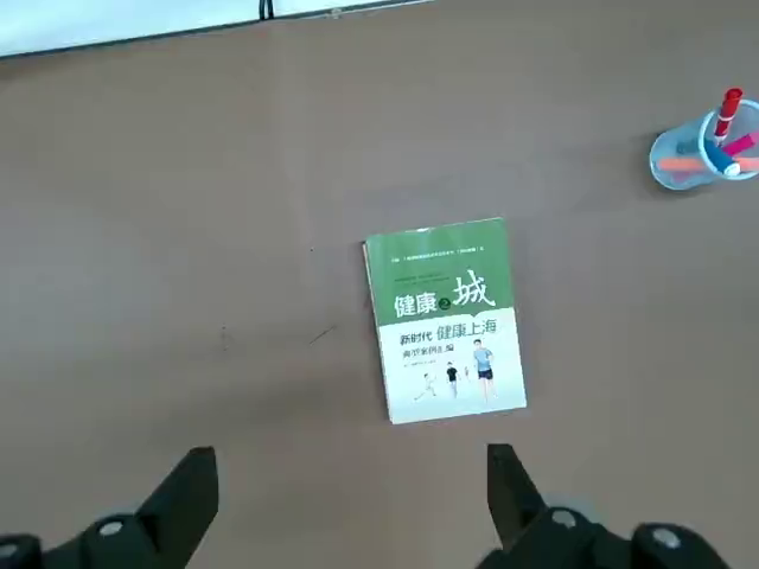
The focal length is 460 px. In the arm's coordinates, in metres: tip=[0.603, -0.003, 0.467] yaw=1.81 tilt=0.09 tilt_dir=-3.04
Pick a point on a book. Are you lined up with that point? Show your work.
Book: at (439, 279)
Going straight down, the gripper lands at: (372, 317)
Error right in the picture ≈ 0.086 m
Error up in the picture ≈ 0.051 m
Picture right, in the arm's axes = (cos(yaw), sin(yaw)) = (cos(1.81), sin(1.81)) = (-0.237, 0.972)
Picture up, in the arm's axes = (-sin(yaw), cos(yaw)) = (-0.972, -0.237)
Move = error right × picture right + error up × picture up = 0.086 × (-0.237, 0.972) + 0.051 × (-0.972, -0.237) = (-0.070, 0.072) m
Goal = tip + move = (0.603, -0.003) + (-0.070, 0.072) = (0.533, 0.069) m
Length of the move = √((-0.070)² + 0.072²) = 0.100 m
Lined up (within 0.02 m)? 0.100 ≥ 0.02, so no
